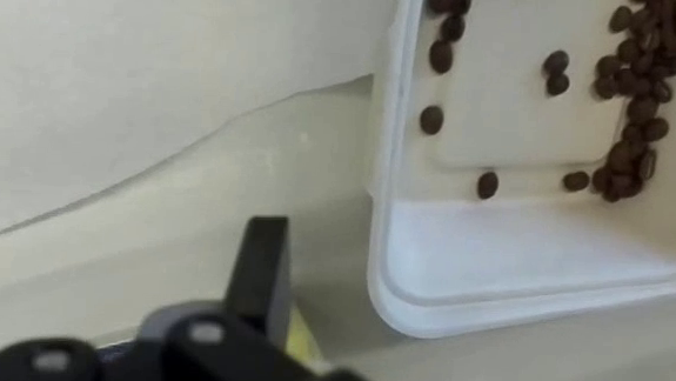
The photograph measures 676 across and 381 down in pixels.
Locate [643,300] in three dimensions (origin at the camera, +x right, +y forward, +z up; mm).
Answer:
(113, 319, -41)

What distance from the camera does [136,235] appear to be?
12.44 inches

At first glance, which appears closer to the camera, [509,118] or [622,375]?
[509,118]

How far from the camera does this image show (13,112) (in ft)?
0.941

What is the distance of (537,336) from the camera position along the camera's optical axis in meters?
0.375

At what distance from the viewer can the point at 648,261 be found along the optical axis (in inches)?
12.73

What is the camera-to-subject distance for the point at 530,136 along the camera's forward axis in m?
0.317

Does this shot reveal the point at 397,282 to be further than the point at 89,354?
Yes

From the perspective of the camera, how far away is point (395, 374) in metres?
0.369

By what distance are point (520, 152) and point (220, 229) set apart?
11.5 centimetres

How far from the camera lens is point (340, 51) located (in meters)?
0.297

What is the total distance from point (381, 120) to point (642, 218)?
0.133 meters

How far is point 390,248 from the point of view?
29.6 cm

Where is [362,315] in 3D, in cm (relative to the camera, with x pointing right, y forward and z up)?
(1.0, 35.1, -5.1)

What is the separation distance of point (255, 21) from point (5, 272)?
129 millimetres

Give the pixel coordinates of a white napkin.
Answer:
(67, 52)

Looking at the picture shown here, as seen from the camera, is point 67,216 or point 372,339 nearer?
point 67,216

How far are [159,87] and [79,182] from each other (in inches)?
1.76
